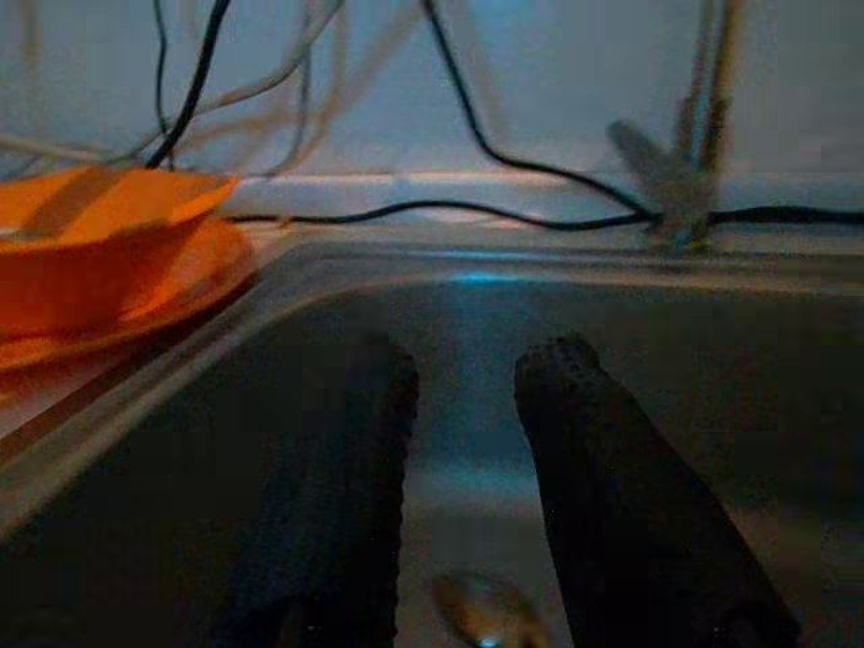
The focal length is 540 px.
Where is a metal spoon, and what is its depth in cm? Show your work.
Position in the image: (490, 614)
Endpoints: (440, 610), (535, 610)
Size in the image = 535 - 440 = 95 px
True size ≈ 5.5 cm
Depth = focal length × true size / size in the image = 540 × 5.5 / 95 = 31.3 cm
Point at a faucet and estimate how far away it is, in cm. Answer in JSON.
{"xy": [679, 176], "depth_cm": 29.3}
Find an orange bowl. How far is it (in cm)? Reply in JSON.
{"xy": [68, 282], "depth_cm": 24.8}
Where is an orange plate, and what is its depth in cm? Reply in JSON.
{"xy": [213, 262], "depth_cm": 33.6}
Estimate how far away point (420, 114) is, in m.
0.41
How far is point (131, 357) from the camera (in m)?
0.26
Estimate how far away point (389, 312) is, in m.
0.35
